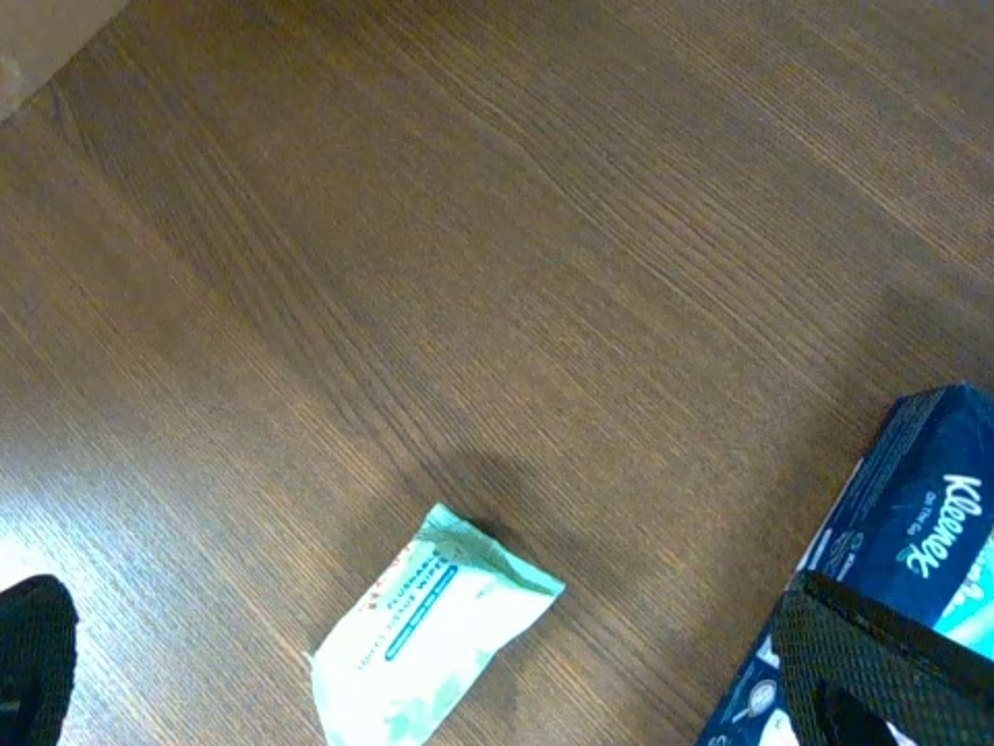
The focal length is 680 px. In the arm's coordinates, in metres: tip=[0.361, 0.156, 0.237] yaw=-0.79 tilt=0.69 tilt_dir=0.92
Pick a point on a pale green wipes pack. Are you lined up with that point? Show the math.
Pale green wipes pack: at (456, 597)
Where the gripper would land, going straight down: (498, 557)
Error right in the image ~ -0.018 m
Error up in the image ~ -0.017 m
Image right, in the arm's axes = (cos(yaw), sin(yaw)) = (cos(-0.79), sin(-0.79)) = (0.704, -0.710)
Image up, in the arm's axes = (-sin(yaw), cos(yaw)) = (0.710, 0.704)
Move = error right * image right + error up * image up = -0.018 * (0.704, -0.710) + (-0.017) * (0.710, 0.704) = (-0.025, 0.001) m
Target = tip + move = (0.361, 0.156) + (-0.025, 0.001) = (0.336, 0.157) m
Distance to move = sqrt((-0.025)**2 + 0.001**2) = 0.025 m
Lined up (within 0.02 m)? 0.025 >= 0.02, so no
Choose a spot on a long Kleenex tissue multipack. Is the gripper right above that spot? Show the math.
Long Kleenex tissue multipack: at (961, 535)
Where the gripper would land, going straight down: (498, 557)
Error right in the image ~ 0.181 m
Error up in the image ~ 0.011 m
Image right, in the arm's axes = (cos(yaw), sin(yaw)) = (cos(-0.79), sin(-0.79)) = (0.704, -0.710)
Image up, in the arm's axes = (-sin(yaw), cos(yaw)) = (0.710, 0.704)
Move = error right * image right + error up * image up = 0.181 * (0.704, -0.710) + 0.011 * (0.710, 0.704) = (0.135, -0.121) m
Target = tip + move = (0.361, 0.156) + (0.135, -0.121) = (0.496, 0.035) m
Distance to move = sqrt(0.135**2 + (-0.121)**2) = 0.181 m
Lined up (within 0.02 m)? 0.181 >= 0.02, so no
